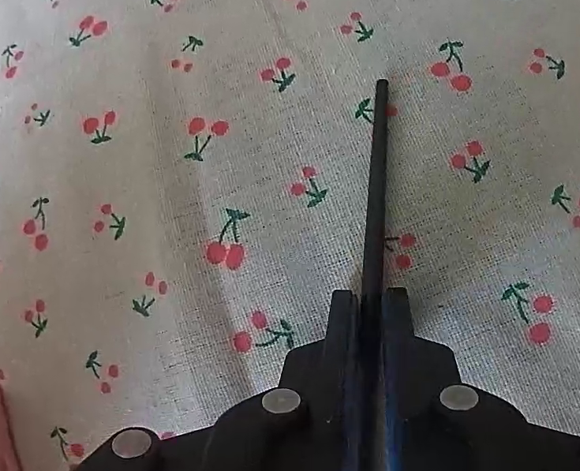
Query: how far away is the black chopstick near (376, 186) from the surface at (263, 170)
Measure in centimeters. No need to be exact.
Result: 3 cm
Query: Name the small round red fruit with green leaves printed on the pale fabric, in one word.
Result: Cherries
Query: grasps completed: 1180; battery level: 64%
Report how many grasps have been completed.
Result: 1180 grasps have been completed.
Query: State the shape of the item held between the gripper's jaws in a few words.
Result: Long, thin and straight
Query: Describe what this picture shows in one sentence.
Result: A black gripper holds a thin black stick over a pale cloth printed with small red cherries and green leaves.
